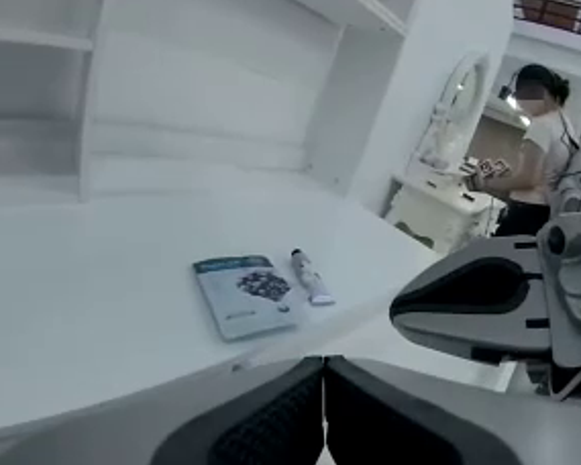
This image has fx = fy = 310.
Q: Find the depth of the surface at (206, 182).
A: Approximately 27.9 in
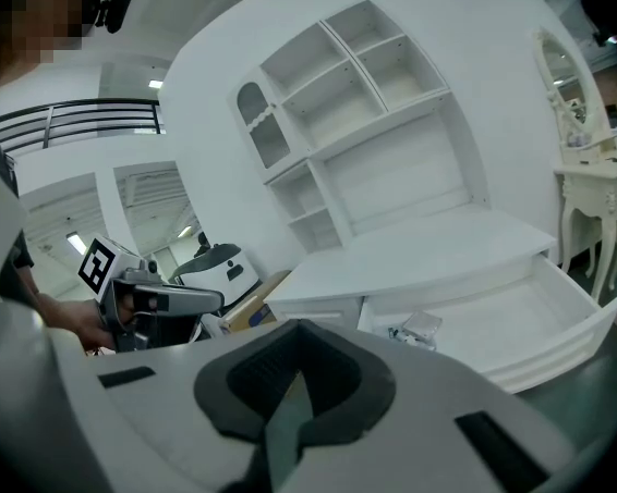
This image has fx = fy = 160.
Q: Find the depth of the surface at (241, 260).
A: Approximately 50.9 in
